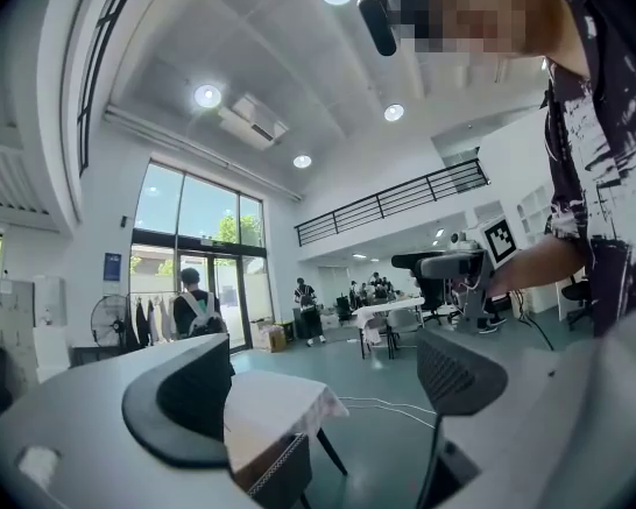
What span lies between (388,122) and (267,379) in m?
6.670

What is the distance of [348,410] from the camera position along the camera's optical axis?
141.0cm

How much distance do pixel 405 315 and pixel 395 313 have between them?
0.534 ft

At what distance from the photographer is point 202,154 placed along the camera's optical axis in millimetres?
3622

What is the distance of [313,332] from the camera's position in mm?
4143

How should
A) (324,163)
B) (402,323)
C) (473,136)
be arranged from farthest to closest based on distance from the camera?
(324,163) > (473,136) > (402,323)

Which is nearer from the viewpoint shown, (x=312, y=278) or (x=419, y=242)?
(x=419, y=242)

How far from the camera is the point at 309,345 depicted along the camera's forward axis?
3.924 m

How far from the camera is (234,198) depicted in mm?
4837

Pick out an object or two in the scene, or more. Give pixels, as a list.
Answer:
- chair [282,478]

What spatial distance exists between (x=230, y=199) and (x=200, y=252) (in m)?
1.819

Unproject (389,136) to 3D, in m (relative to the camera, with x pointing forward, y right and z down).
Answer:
(4.589, 2.201, -3.649)

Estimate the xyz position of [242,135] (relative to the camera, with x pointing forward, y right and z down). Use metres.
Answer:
(3.904, -1.994, -3.108)

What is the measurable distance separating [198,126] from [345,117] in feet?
13.241

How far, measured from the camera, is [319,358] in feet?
9.884

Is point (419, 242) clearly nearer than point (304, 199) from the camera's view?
Yes

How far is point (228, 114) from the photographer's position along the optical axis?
3.219m

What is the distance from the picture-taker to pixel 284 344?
3.992m
